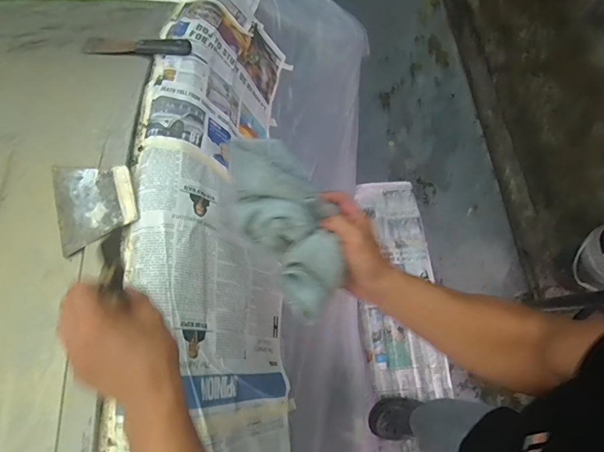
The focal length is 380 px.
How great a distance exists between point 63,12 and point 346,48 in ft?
2.437

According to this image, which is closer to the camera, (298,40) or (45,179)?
(45,179)

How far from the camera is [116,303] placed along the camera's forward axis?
337 millimetres

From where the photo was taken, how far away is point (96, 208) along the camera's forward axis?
520 millimetres

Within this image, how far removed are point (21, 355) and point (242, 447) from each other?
0.299 meters

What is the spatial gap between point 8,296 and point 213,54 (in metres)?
0.518

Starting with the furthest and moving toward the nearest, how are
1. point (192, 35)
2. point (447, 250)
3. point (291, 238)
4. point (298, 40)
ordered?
point (447, 250)
point (298, 40)
point (192, 35)
point (291, 238)

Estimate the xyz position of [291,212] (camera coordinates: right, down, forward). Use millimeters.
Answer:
(-13, -15, 443)

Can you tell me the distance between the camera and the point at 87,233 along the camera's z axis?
0.505m

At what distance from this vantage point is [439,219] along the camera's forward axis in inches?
89.92

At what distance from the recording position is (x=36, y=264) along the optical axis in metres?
0.479

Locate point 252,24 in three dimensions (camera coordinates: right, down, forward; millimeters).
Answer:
(-118, -478, 892)

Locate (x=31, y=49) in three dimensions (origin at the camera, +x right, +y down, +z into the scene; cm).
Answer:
(-48.5, -31.6, 67.4)

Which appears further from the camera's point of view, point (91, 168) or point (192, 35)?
point (192, 35)

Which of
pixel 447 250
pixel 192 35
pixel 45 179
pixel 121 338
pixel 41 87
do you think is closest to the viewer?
pixel 121 338

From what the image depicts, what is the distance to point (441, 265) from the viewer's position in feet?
7.082

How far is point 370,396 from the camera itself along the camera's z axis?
1273 mm

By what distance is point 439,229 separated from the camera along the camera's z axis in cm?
226.2

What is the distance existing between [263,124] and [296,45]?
0.340 metres

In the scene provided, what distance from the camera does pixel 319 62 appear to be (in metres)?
1.067

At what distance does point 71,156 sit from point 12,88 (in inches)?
7.46

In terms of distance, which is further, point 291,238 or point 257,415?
point 257,415

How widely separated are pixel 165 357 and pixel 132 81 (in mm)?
499
